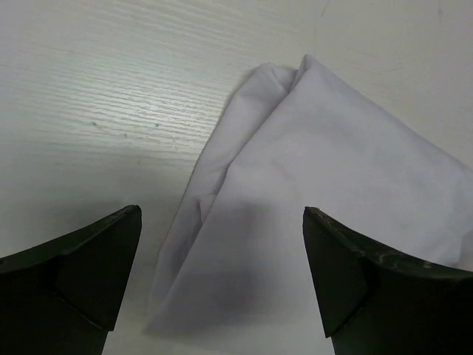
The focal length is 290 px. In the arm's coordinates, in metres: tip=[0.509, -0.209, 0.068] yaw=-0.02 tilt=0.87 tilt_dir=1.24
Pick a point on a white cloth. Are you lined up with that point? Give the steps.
White cloth: at (298, 140)
Going straight down, the gripper lands at: (197, 199)
Offset right in the image ≈ 0.076 m
Offset up in the image ≈ 0.042 m
Image right, in the arm's axes = (cos(yaw), sin(yaw)) = (cos(-0.02), sin(-0.02)) = (1.000, -0.020)
Image up, in the arm's axes = (-sin(yaw), cos(yaw)) = (0.020, 1.000)
Move = offset right · image right + offset up · image up = 0.076 · (1.000, -0.020) + 0.042 · (0.020, 1.000) = (0.077, 0.040) m
Target = tip + move = (0.509, -0.209) + (0.077, 0.040) = (0.586, -0.169) m
Length of the move = √(0.077² + 0.040²) = 0.087 m
Lined up (within 0.02 m)? 0.087 ≥ 0.02, so no
